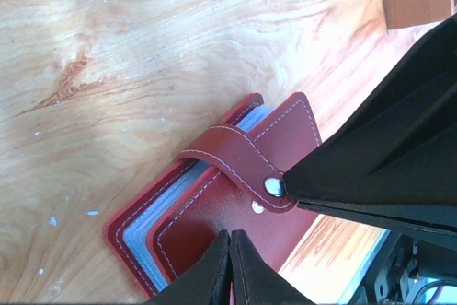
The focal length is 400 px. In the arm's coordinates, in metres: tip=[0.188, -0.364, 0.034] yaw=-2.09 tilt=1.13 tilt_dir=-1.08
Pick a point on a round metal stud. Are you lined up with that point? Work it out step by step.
Round metal stud: at (274, 186)
Going straight down, the gripper lands at: (229, 237)
Offset right in the picture ≈ 0.015 m
Offset up in the picture ≈ 0.020 m
Picture right, in the arm's axes = (cos(yaw), sin(yaw)) = (cos(-2.09), sin(-2.09)) = (-0.496, -0.868)
Picture up, in the arm's axes = (-sin(yaw), cos(yaw)) = (0.868, -0.496)
Move = offset right · picture right + offset up · picture up = 0.015 · (-0.496, -0.868) + 0.020 · (0.868, -0.496) = (0.010, -0.023) m
Goal = tip + move = (0.188, -0.364) + (0.010, -0.023) = (0.198, -0.387) m
Length of the move = √(0.010² + (-0.023)²) = 0.025 m
Lined up (within 0.02 m)? 0.025 ≥ 0.02, so no
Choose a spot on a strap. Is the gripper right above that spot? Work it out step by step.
Strap: at (222, 146)
Going straight down, the gripper lands at: (229, 237)
Offset right in the picture ≈ 0.000 m
Offset up in the picture ≈ 0.034 m
Picture right, in the arm's axes = (cos(yaw), sin(yaw)) = (cos(-2.09), sin(-2.09)) = (-0.496, -0.868)
Picture up, in the arm's axes = (-sin(yaw), cos(yaw)) = (0.868, -0.496)
Move = offset right · picture right + offset up · picture up = 0.000 · (-0.496, -0.868) + 0.034 · (0.868, -0.496) = (0.030, -0.017) m
Goal = tip + move = (0.188, -0.364) + (0.030, -0.017) = (0.218, -0.381) m
Length of the move = √(0.030² + (-0.017)²) = 0.034 m
Lined up (within 0.02 m)? 0.034 ≥ 0.02, so no
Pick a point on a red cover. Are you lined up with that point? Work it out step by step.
Red cover: at (217, 206)
Going straight down, the gripper lands at: (229, 237)
Offset right in the picture ≈ -0.005 m
Offset up in the picture ≈ 0.012 m
Picture right, in the arm's axes = (cos(yaw), sin(yaw)) = (cos(-2.09), sin(-2.09)) = (-0.496, -0.868)
Picture up, in the arm's axes = (-sin(yaw), cos(yaw)) = (0.868, -0.496)
Move = offset right · picture right + offset up · picture up = -0.005 · (-0.496, -0.868) + 0.012 · (0.868, -0.496) = (0.013, -0.002) m
Goal = tip + move = (0.188, -0.364) + (0.013, -0.002) = (0.201, -0.366) m
Length of the move = √(0.013² + (-0.002)²) = 0.013 m
Lined up (within 0.02 m)? 0.013 < 0.02, so yes
